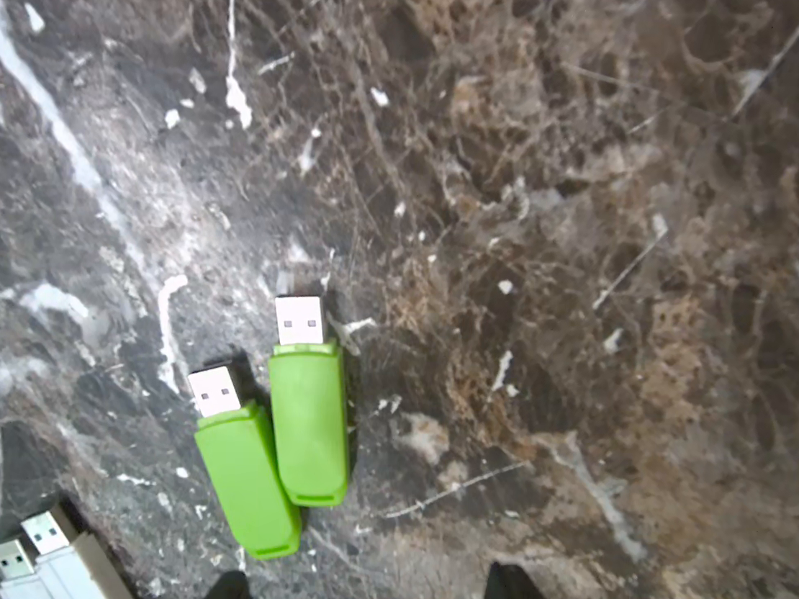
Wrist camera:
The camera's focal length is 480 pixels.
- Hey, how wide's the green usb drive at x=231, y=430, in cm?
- Roughly 1.9 cm
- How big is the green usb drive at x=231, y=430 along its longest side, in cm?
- Roughly 5.5 cm
